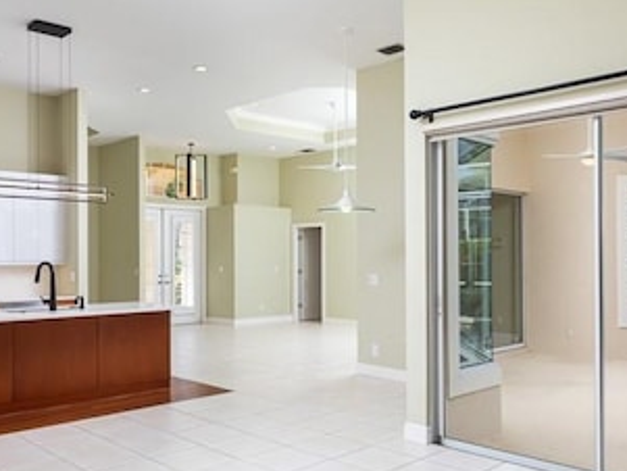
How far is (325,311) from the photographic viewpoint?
13235mm

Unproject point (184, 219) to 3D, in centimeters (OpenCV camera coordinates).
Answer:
(-259, -29, 1297)

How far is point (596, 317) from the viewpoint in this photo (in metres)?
3.86

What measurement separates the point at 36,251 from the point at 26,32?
2.74 m

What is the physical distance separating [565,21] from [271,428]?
139 inches

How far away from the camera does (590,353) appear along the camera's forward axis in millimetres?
4404

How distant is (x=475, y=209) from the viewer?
485 cm

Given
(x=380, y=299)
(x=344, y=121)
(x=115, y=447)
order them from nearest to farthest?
(x=115, y=447)
(x=380, y=299)
(x=344, y=121)

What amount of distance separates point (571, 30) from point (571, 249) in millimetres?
1468

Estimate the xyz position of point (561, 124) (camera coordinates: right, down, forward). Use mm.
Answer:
(1601, -710, 4241)

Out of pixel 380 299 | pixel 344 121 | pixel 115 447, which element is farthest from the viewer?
pixel 344 121

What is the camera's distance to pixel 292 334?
37.1 feet

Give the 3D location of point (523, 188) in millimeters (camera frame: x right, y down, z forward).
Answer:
(1484, -321, 4599)

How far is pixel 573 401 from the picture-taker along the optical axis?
473 centimetres

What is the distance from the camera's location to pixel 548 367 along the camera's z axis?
474 cm

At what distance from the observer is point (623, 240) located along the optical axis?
14.0 ft

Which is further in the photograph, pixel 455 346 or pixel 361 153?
pixel 361 153

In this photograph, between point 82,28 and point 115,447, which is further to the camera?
point 82,28

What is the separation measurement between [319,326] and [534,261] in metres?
8.04

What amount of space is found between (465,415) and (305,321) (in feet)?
29.3

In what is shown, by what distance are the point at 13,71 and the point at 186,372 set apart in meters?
3.94

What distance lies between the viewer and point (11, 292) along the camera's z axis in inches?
314

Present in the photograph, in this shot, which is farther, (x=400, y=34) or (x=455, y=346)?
(x=400, y=34)
